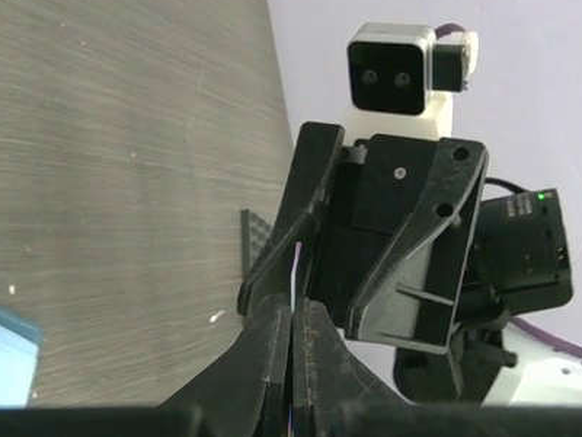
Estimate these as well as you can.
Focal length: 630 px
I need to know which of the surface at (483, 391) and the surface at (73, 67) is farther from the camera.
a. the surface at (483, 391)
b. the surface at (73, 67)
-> b
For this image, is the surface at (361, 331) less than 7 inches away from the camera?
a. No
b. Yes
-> a
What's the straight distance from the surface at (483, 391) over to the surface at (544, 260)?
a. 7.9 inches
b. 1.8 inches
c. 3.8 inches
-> c
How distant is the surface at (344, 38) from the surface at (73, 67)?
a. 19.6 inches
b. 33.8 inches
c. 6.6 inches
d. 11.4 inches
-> a
